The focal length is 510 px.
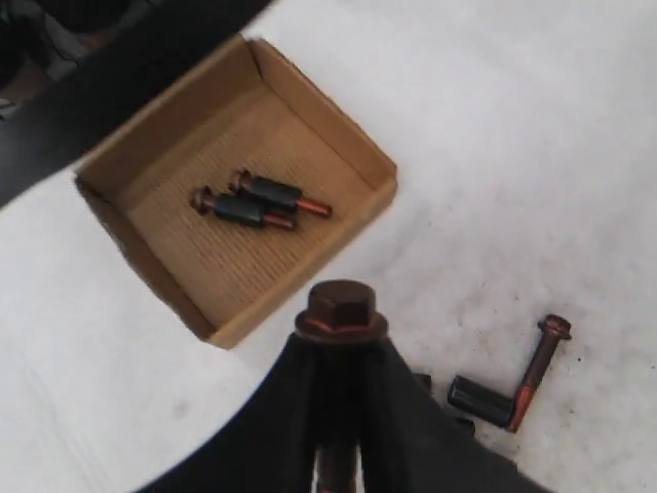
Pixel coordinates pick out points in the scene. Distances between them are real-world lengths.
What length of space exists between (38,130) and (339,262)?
0.260 meters

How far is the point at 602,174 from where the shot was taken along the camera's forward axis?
35.1 centimetres

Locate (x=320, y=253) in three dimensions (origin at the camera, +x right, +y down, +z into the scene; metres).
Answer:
(-0.005, 0.018, 0.310)

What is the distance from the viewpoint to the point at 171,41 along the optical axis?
1.369 feet

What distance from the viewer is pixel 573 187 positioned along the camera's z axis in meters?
0.349

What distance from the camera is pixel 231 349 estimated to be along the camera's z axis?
0.331 metres

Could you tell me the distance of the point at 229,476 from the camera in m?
0.062

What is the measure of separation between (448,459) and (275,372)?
0.119 feet

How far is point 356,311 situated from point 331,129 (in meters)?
0.268

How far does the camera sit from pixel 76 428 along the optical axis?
322mm

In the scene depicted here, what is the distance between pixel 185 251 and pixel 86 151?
0.386 ft

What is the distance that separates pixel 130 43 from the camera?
16.54 inches

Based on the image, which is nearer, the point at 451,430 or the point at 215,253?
the point at 451,430

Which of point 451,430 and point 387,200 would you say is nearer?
point 451,430

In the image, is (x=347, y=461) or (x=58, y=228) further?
(x=58, y=228)

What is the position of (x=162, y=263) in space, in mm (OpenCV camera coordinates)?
(-116, 27, 353)

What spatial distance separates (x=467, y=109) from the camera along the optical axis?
375 mm

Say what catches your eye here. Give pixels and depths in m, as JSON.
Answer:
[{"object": "cardboard box", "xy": [205, 270], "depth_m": 0.350}, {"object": "bolt", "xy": [341, 312], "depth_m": 0.101}, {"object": "counter", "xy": [535, 124], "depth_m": 0.367}]
